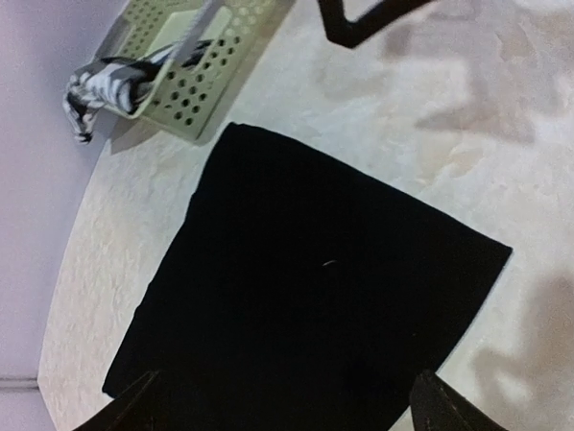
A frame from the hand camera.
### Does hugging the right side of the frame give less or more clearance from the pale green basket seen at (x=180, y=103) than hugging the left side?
More

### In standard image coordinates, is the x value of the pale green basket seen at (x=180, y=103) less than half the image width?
Yes

